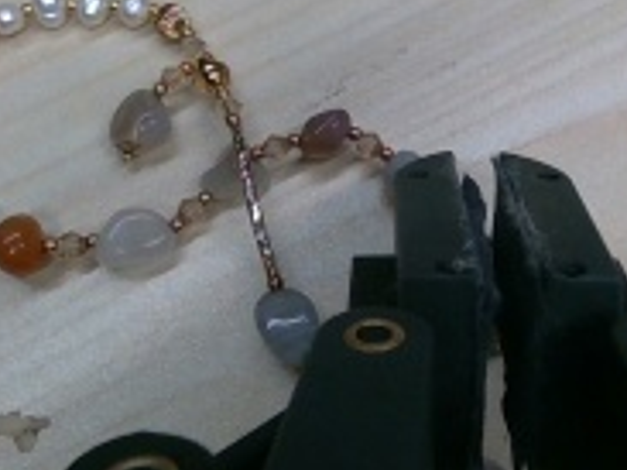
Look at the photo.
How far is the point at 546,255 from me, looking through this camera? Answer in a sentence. The range from the camera to the point at 546,255 is 7.7 cm.
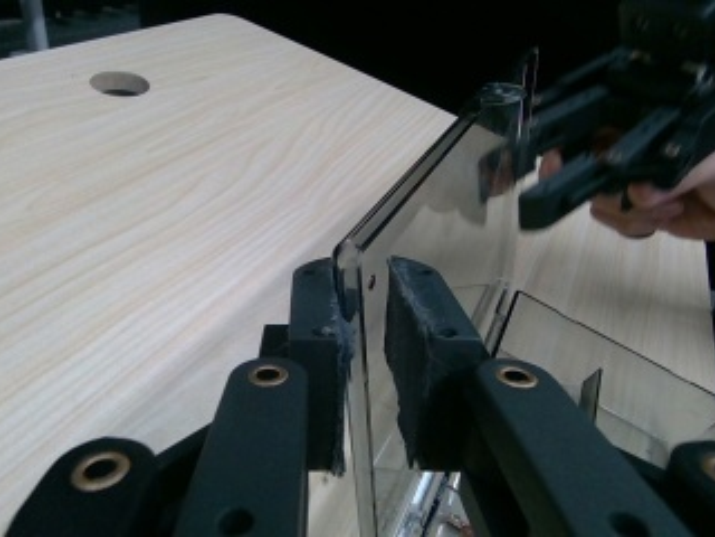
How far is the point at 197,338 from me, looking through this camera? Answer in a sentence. The range from the camera to the point at 197,338 is 24.9 cm.
